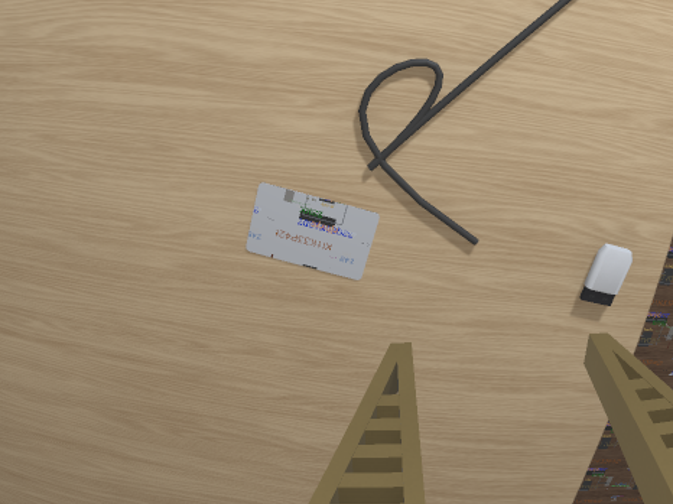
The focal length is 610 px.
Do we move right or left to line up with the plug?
right
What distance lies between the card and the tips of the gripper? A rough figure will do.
30 cm
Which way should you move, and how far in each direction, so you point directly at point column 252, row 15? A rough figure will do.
11 cm to the left, then 6 cm up
